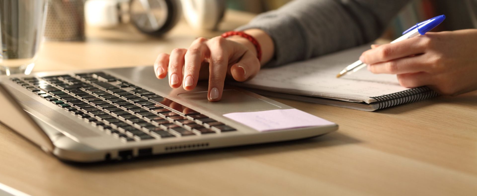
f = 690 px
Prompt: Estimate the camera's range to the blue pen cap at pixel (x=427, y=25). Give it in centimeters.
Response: Close to 76.5 cm.

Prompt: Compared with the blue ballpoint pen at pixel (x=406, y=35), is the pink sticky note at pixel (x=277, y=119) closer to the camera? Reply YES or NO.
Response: YES

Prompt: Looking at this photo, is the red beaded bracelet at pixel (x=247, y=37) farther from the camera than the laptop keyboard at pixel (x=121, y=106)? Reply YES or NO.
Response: YES

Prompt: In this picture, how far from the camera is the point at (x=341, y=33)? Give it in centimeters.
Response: It's 104.4 cm away.

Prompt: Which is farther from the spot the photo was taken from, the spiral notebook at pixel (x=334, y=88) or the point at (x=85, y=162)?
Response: My answer is the spiral notebook at pixel (x=334, y=88).

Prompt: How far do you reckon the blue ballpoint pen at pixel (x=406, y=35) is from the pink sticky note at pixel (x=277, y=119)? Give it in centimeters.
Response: Close to 23.9 cm.

